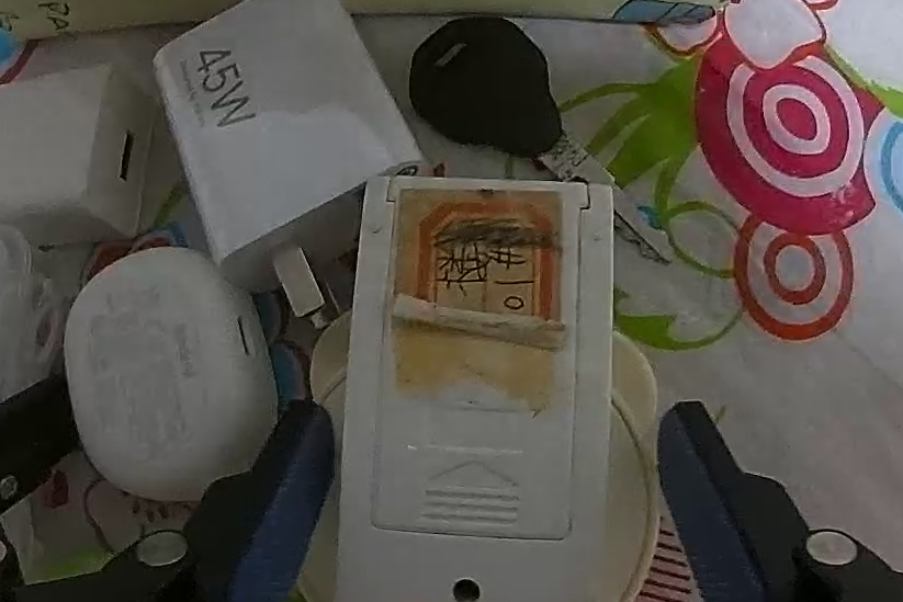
Moving the black key fob over to the cream disc requires a horizontal shift in the frame to the right.
If the white remote were picked up and set down at the cream disc, it would have traveled across the image to the right.
Sliding the black key fob over to the cream disc would move it in the image in this vertical direction: down.
